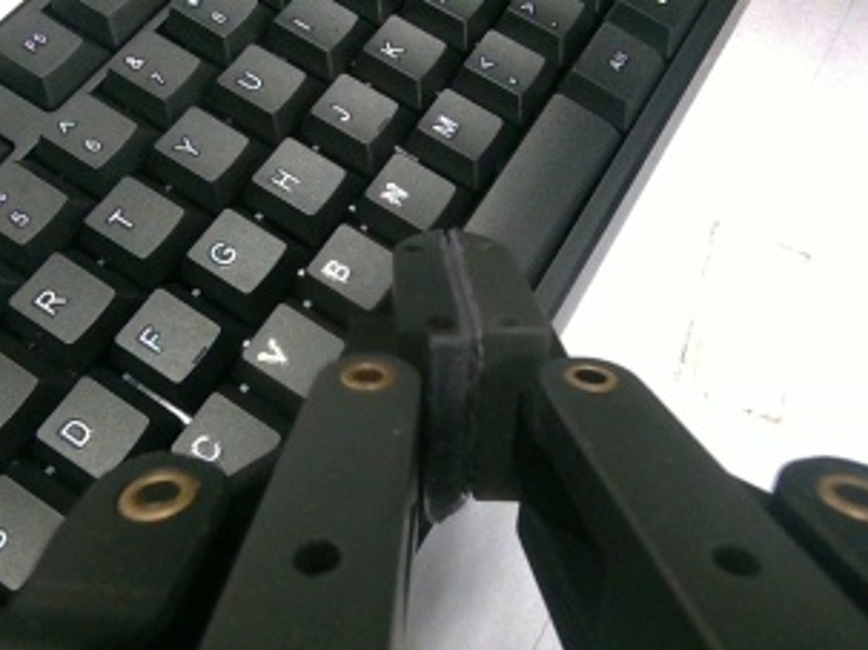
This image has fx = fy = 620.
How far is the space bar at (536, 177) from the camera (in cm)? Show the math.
Actual size ≈ 1.6 cm
Edge pixels: (511, 161), (581, 207)
Apparent size = √((581 - 511)² + (207 - 161)²) = 84 px
Depth = focal length · actual size / apparent size = 620 · 1.6 / 84 = 11.8 cm
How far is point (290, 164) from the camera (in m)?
0.117
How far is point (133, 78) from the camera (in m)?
0.120
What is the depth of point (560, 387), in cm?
7.3
